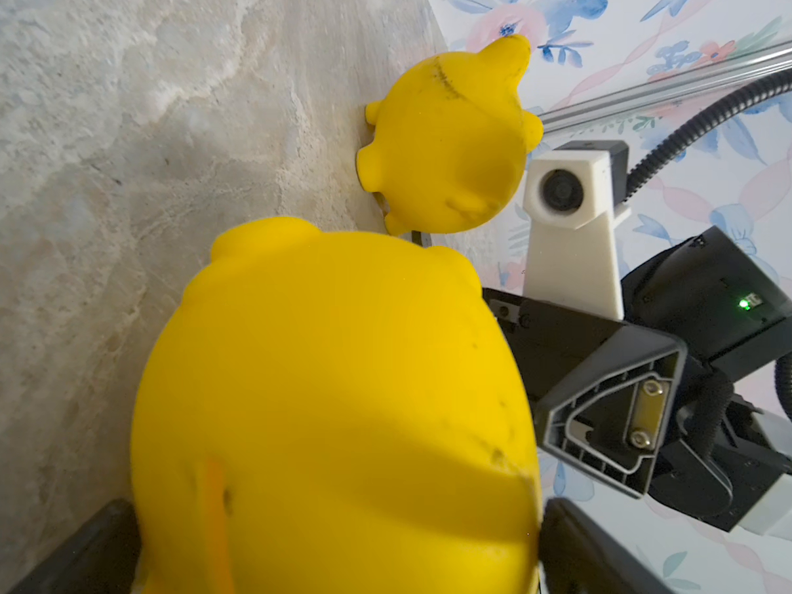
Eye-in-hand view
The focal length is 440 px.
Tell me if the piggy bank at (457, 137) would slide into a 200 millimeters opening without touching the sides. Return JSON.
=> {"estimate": true}
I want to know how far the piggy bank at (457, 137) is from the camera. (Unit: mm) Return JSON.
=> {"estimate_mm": 252}
